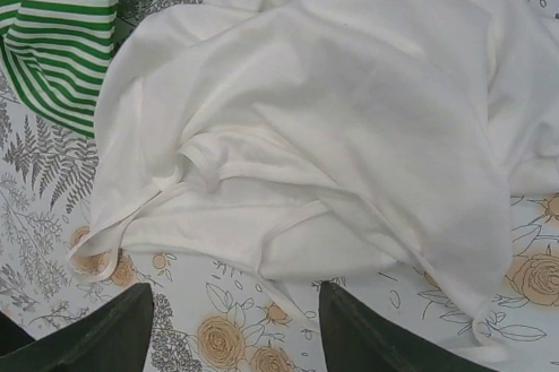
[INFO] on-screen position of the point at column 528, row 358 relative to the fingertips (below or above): below
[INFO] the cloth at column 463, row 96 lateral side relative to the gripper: right
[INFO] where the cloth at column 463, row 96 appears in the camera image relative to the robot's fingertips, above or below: above
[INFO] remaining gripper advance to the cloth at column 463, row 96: 0.099 metres
